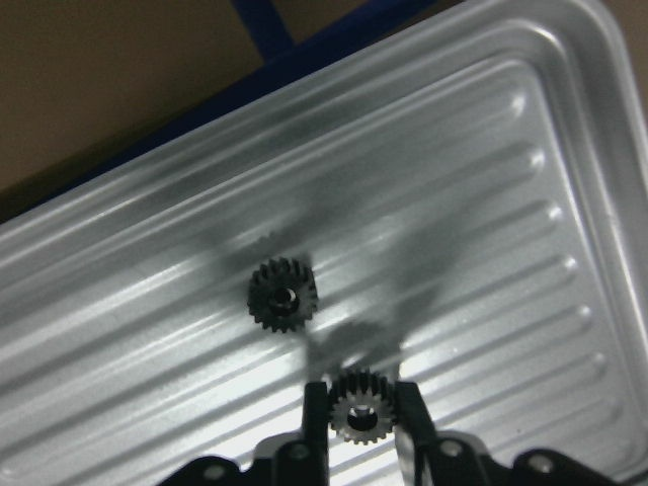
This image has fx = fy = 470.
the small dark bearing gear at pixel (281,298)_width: 21 millimetres
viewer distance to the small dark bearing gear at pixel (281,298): 144 millimetres
